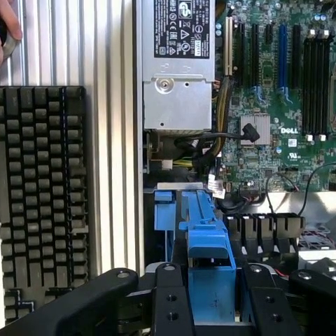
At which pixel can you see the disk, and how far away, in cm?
(210,241), 11.9 cm

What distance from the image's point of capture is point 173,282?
3.68 inches

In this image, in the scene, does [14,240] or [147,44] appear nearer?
[147,44]

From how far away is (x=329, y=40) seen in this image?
15.29 inches

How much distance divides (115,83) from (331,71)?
0.33 m

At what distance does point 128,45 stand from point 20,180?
250 mm

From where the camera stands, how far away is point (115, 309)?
9.3 centimetres

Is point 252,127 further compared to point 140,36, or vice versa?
point 252,127

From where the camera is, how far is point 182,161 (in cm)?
33.5

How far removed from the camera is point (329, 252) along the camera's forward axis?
33.3 centimetres

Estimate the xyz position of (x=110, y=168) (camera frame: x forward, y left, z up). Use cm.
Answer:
(42.4, 8.6, -0.2)

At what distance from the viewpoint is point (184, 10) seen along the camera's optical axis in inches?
9.74

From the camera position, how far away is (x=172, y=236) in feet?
0.98

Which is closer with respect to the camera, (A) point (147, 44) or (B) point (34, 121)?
(A) point (147, 44)

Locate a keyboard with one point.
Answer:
(41, 197)

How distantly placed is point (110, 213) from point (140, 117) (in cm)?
22.1

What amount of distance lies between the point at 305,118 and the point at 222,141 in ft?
0.54

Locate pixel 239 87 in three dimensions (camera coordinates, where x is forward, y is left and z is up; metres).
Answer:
(0.398, -0.105, 0.118)

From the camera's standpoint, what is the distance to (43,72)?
416 mm
